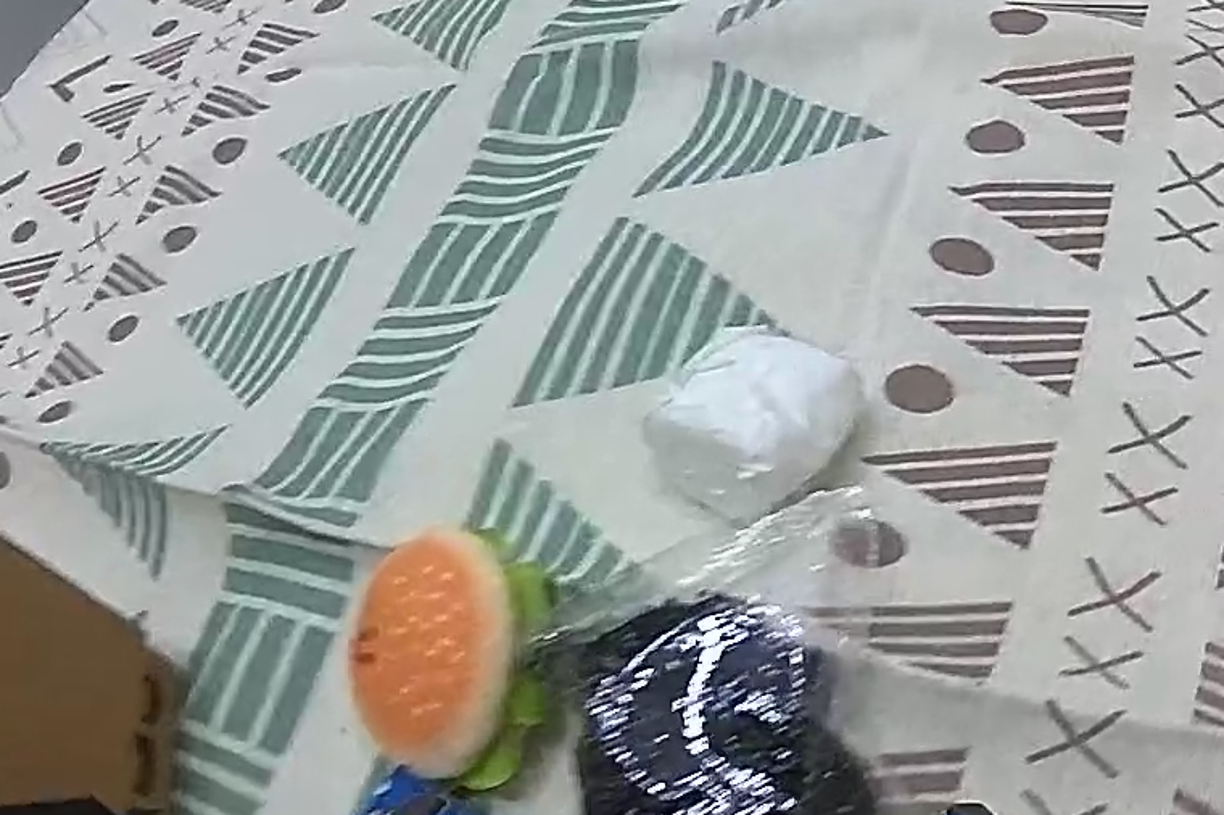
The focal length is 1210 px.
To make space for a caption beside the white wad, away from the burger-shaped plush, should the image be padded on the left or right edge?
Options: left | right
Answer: right
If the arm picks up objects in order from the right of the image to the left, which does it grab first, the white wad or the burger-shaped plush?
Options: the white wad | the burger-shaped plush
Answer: the white wad
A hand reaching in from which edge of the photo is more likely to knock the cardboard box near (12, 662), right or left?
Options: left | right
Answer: left
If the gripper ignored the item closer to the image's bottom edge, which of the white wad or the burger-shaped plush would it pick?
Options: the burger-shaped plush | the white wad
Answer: the white wad
